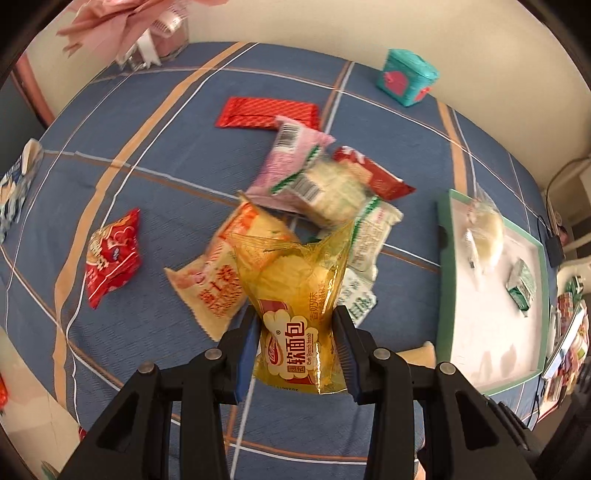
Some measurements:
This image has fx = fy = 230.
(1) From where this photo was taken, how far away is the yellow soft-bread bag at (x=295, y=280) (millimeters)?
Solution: It's 100 mm away.
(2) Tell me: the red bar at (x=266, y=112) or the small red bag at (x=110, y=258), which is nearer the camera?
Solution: The small red bag is closer.
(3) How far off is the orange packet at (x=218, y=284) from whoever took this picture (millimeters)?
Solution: The camera is 147 mm from the orange packet at (x=218, y=284).
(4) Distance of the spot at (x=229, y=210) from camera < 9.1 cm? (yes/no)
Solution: no
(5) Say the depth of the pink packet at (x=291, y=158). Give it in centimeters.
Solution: Its depth is about 18.5 cm.
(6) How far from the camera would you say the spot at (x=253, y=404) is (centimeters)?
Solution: The camera is 15.3 cm from the spot at (x=253, y=404).
